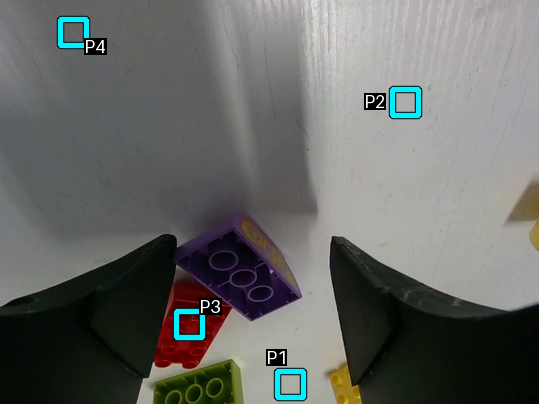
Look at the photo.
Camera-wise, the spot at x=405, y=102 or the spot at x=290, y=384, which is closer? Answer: the spot at x=405, y=102
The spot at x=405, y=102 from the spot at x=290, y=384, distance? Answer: 25.7 centimeters
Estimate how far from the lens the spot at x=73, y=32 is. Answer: 10.3 centimeters
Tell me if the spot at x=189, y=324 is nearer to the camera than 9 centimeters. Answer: no
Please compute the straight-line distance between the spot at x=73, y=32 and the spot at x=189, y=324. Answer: 14.3 centimeters
